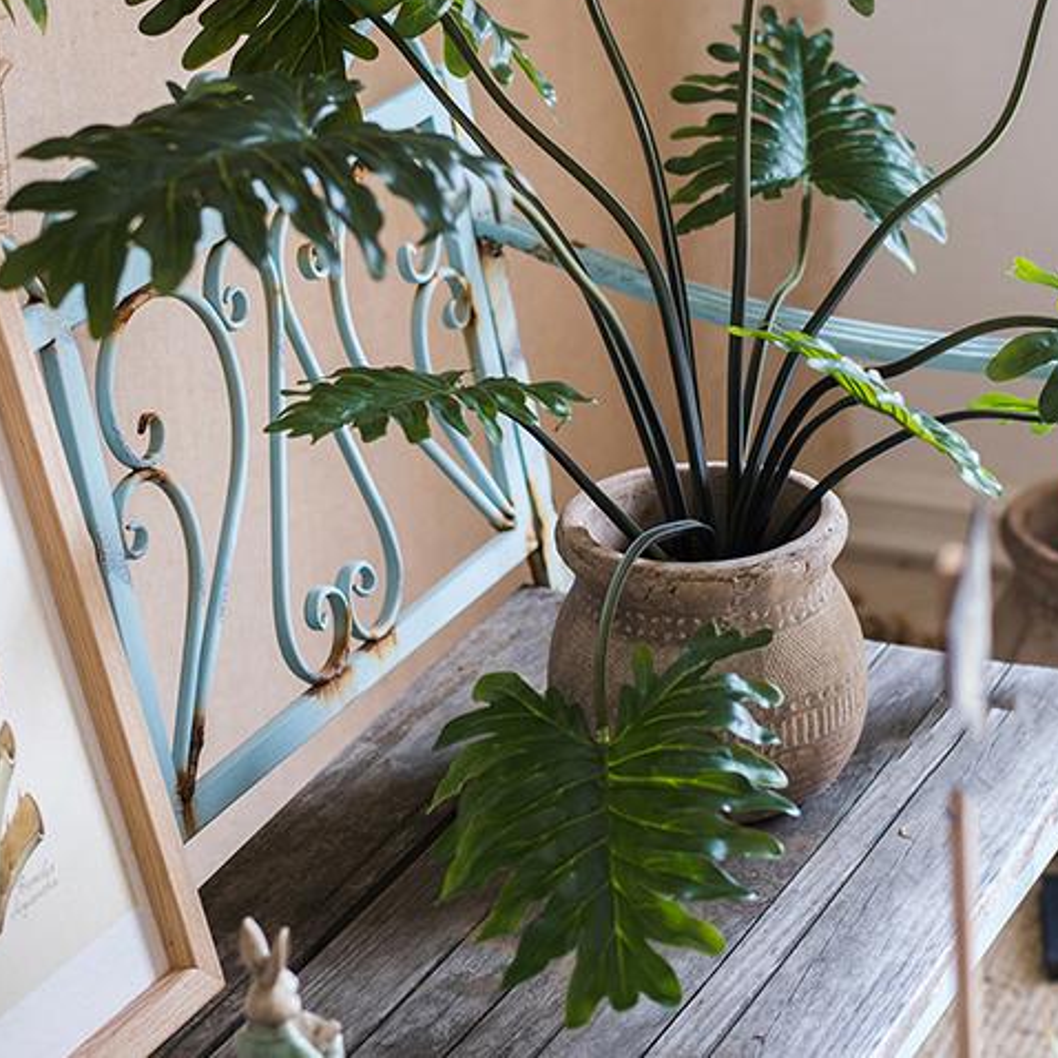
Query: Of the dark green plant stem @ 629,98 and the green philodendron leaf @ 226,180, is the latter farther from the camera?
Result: No.
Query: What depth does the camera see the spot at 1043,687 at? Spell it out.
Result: Two hundred sixteen centimetres.
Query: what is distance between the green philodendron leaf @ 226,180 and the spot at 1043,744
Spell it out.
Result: Seventy-one centimetres.
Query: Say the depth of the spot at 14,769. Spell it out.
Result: One hundred eighty-four centimetres.
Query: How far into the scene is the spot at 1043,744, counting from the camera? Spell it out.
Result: Two hundred ten centimetres.
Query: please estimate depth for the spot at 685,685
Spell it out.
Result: One hundred eighty-six centimetres.
